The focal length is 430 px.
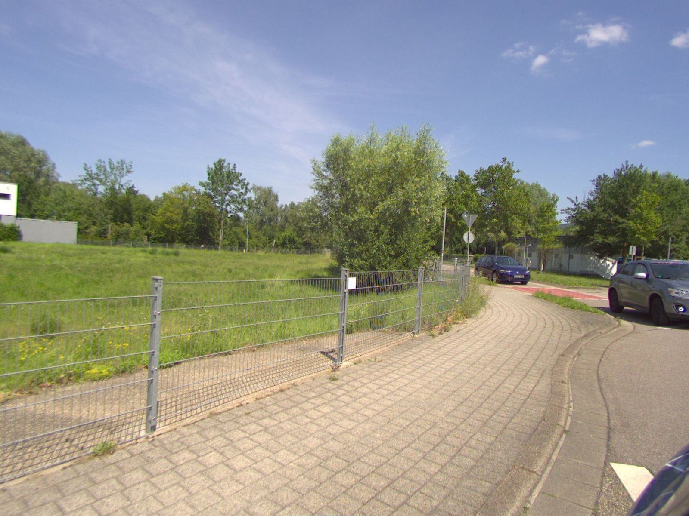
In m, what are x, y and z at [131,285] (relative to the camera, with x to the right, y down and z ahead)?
(-9.21, 1.14, 18.29)

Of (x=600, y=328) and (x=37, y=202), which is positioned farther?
(x=37, y=202)

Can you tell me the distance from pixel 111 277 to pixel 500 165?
1687 inches

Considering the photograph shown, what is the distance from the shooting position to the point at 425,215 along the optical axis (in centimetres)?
1739

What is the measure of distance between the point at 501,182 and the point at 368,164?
3429 cm

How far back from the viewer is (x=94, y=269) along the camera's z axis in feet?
77.2

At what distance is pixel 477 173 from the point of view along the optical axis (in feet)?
161

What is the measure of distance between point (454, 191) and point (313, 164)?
1745 inches

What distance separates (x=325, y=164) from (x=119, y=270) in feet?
44.1

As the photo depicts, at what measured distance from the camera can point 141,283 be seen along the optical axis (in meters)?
18.0

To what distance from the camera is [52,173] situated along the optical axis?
72119 mm

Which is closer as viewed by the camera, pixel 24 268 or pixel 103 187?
pixel 24 268

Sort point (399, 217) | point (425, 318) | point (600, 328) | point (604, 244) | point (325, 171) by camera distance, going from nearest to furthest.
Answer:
point (425, 318) → point (600, 328) → point (399, 217) → point (325, 171) → point (604, 244)

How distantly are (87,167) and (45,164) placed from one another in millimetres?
13824

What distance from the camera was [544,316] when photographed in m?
9.94

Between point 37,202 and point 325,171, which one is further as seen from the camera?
point 37,202

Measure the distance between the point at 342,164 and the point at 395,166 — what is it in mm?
2347

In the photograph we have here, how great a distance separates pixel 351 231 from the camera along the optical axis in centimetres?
2148

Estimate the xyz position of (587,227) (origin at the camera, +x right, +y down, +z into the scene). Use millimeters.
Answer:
(24252, -2988, 43216)

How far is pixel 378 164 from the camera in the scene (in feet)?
58.4

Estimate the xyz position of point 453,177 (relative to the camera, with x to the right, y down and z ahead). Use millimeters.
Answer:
(16368, -11675, 64499)

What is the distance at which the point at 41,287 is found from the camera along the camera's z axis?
15.4 meters

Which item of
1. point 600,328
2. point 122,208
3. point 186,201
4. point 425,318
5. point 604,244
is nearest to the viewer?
point 425,318
